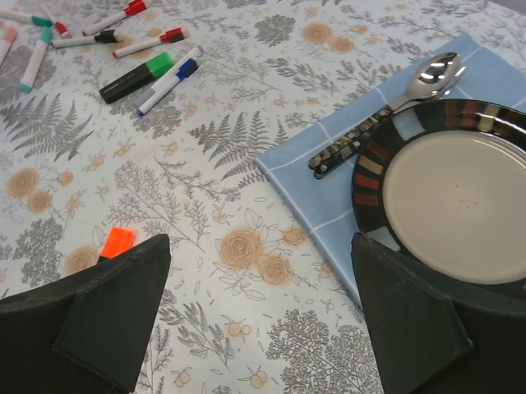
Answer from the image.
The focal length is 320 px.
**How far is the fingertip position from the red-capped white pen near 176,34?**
It measures 41.4cm.

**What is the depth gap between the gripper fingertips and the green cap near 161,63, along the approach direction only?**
33.2cm along the approach axis.

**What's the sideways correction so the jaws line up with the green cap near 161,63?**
From here, 13.5cm to the left.

